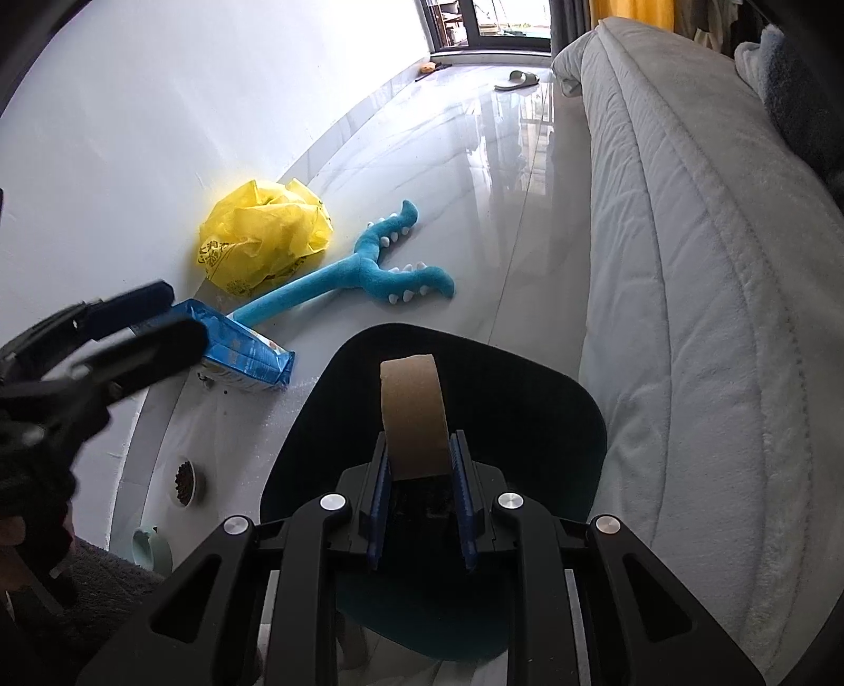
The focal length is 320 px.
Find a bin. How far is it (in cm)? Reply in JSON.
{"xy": [549, 417], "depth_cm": 20.9}
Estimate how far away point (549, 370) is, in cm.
20.9
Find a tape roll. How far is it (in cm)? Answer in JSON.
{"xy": [414, 417], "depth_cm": 10.8}
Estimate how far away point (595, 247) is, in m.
0.28
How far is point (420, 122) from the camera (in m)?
0.96
